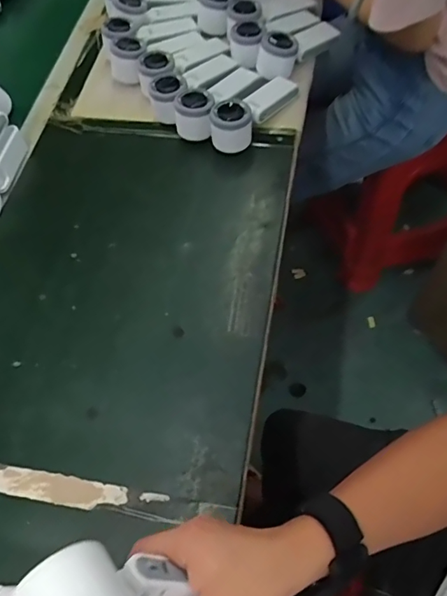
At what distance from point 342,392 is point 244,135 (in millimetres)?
820

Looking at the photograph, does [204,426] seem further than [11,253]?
No

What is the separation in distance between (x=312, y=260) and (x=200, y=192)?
31.44 inches

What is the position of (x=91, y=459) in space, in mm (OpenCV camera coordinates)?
(-138, 169, 490)

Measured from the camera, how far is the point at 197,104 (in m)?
0.661

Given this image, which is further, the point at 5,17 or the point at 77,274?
the point at 5,17

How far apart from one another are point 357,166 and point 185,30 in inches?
16.67

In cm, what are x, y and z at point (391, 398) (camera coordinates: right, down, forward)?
(43.3, 26.1, 121.2)

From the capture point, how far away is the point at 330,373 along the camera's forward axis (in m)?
1.290

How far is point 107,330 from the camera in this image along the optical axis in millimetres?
555

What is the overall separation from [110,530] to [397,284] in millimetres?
999

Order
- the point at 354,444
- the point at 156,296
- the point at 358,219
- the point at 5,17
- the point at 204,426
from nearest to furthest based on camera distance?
the point at 204,426 → the point at 156,296 → the point at 354,444 → the point at 5,17 → the point at 358,219

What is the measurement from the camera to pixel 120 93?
778 millimetres

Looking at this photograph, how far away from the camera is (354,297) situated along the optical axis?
4.574 ft

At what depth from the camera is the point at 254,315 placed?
21.85 inches

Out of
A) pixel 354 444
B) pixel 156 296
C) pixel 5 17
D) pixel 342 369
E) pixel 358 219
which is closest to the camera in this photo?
pixel 156 296

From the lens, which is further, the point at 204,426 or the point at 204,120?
the point at 204,120

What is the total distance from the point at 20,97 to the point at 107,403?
83.0cm

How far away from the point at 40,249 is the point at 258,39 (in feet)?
1.470

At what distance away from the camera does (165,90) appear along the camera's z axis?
70.6 cm

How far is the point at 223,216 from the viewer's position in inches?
24.78

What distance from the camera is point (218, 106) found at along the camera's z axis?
0.648m

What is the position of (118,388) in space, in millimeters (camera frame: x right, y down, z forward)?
(-115, 99, 514)
